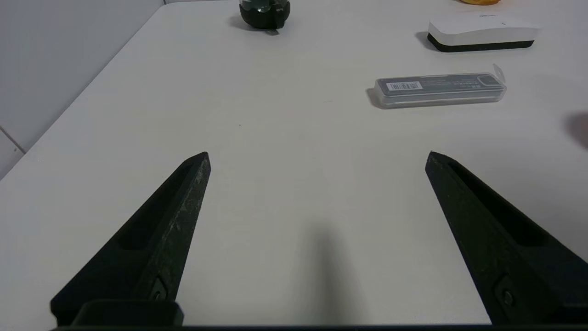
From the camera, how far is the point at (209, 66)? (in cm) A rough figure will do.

about 37 cm

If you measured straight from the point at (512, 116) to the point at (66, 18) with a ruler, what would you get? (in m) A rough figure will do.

about 0.47 m

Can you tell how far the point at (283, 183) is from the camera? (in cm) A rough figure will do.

about 23 cm

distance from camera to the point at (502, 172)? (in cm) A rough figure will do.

about 23 cm

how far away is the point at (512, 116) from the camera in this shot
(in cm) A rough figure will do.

about 28 cm

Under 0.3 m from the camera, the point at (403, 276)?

yes

